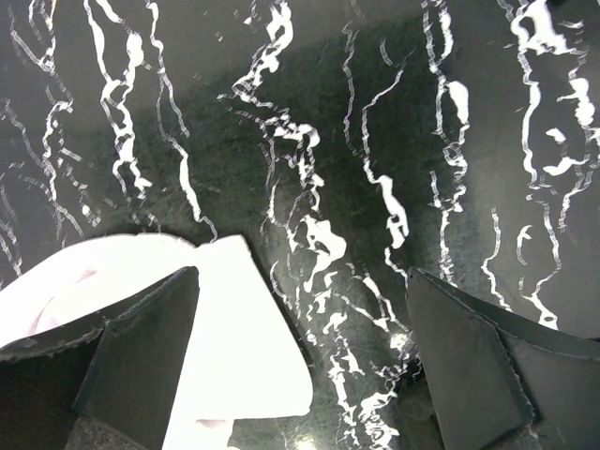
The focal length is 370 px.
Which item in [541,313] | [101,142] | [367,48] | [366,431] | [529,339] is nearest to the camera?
[529,339]

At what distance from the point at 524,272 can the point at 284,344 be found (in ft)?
0.606

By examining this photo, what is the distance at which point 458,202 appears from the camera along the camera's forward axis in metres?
0.249

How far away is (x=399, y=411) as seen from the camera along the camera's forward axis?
29.4 centimetres

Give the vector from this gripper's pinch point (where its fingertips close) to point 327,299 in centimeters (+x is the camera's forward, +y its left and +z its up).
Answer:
(13.1, -2.0, -3.4)

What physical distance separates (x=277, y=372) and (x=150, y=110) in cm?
22.7

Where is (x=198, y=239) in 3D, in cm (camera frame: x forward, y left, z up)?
(28.6, 8.2, -0.8)

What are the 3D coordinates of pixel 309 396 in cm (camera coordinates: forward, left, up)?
(30.2, -0.5, -13.8)

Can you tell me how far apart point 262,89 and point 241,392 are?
0.803 ft

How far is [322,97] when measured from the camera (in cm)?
24.6

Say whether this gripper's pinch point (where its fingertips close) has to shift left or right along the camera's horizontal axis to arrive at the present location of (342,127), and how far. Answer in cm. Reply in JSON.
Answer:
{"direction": "right", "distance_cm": 2.8}

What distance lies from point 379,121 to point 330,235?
8.6 cm

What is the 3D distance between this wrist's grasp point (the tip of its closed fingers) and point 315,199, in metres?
0.122

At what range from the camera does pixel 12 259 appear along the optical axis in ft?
1.042

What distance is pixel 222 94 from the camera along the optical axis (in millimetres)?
256

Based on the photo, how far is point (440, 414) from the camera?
11.4cm

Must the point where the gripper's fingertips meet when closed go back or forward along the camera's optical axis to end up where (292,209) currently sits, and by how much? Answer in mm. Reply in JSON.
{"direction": "forward", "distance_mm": 119}

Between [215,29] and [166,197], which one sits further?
[166,197]

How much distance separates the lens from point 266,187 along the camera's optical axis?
0.267 meters

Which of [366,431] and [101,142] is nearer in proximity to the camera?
[101,142]

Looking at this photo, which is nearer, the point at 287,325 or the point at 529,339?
the point at 529,339

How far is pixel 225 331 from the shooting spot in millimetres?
301

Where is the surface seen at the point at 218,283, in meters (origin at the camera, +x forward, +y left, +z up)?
(0.291, 0.067, -0.043)

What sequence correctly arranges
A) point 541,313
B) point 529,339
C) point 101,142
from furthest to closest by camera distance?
point 101,142
point 541,313
point 529,339

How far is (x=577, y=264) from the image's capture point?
24.6cm

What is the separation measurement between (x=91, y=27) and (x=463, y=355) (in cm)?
31.0

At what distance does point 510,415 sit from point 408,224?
0.621 feet
